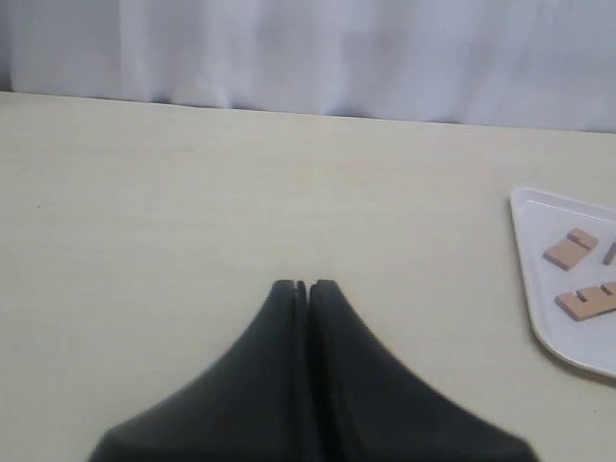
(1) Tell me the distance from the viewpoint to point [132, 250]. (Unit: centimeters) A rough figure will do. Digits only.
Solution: 41
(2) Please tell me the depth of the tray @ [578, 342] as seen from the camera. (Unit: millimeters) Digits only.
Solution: 396
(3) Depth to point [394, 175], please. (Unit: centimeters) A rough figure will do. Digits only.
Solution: 58
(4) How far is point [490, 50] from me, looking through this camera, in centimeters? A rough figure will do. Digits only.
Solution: 65
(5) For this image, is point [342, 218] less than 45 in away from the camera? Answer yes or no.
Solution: yes
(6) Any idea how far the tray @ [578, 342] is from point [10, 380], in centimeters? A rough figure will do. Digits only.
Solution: 40
